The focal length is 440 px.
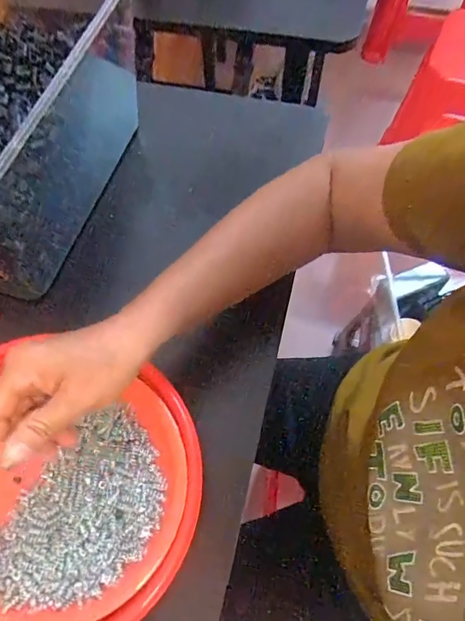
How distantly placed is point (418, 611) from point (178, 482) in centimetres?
17.6

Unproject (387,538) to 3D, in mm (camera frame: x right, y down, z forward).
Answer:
(110, 166, 295)

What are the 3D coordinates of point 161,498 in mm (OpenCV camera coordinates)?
(-53, 144, 306)

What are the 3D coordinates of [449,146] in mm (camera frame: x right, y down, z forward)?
(131, -94, 293)

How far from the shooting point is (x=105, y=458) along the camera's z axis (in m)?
0.327

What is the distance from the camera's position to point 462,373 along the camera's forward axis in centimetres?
26.8

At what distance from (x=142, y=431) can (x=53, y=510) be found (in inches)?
3.46

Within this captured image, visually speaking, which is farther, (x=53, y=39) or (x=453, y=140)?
(x=53, y=39)

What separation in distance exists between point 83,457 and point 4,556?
8.7 centimetres

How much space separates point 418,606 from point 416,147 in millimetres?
283

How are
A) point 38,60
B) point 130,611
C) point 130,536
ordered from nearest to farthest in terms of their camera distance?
point 130,611
point 130,536
point 38,60

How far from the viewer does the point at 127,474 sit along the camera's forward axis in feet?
1.052

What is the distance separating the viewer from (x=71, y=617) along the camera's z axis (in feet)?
0.861

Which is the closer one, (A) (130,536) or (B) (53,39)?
(A) (130,536)

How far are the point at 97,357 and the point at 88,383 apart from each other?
0.056 ft

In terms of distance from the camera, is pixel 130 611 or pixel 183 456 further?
pixel 183 456

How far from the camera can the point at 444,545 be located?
260mm

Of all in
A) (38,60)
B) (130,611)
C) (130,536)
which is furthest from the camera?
(38,60)

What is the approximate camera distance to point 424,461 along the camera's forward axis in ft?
0.952

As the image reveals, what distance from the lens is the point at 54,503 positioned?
0.308 meters

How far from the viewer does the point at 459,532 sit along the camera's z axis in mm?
261

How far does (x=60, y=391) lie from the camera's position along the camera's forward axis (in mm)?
261

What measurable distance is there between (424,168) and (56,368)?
0.867 feet
